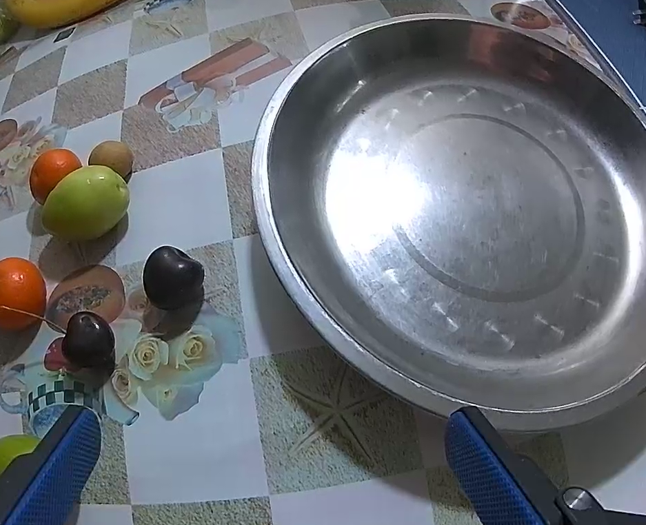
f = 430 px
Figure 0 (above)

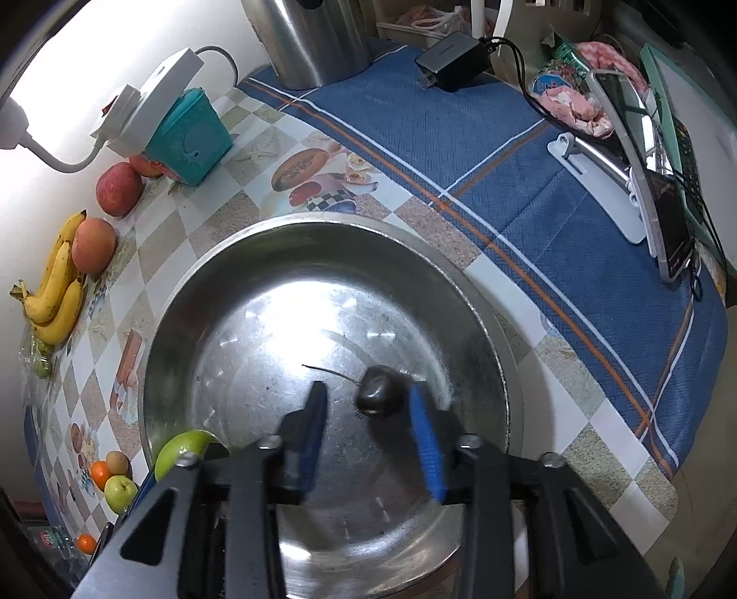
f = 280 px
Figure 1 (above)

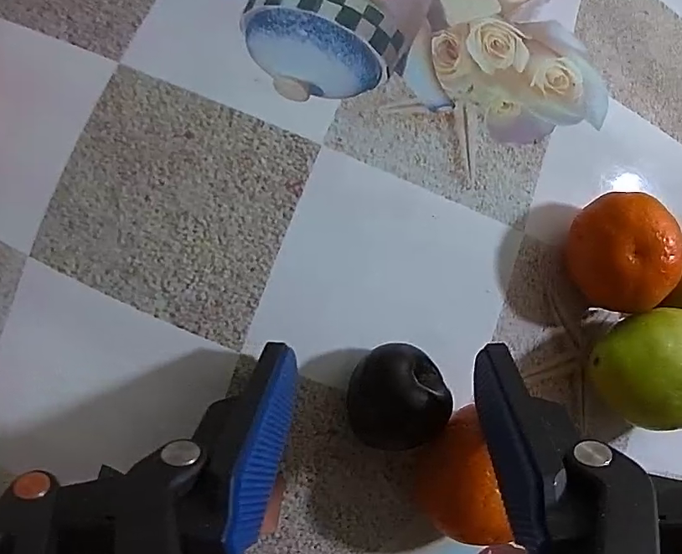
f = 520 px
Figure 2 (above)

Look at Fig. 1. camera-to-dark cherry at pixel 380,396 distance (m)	0.134
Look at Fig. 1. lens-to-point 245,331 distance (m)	0.179
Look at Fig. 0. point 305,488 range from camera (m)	0.160
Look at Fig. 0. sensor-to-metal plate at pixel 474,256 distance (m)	0.199
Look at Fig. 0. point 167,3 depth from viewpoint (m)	0.310
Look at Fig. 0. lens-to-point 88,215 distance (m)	0.193
